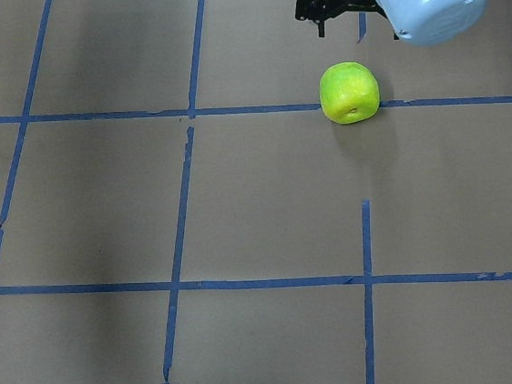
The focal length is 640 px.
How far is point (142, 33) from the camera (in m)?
0.952
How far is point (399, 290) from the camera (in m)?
0.778
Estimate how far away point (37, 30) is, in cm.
96.7
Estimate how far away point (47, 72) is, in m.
0.939
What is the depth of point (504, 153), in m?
0.844
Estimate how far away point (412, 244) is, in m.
0.800
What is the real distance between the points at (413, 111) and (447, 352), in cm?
31.3
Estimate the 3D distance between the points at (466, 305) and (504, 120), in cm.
25.1
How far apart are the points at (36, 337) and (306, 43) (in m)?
0.517
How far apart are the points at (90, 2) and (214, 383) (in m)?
0.597
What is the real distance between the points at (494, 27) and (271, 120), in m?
0.347
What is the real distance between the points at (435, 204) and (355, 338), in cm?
19.3
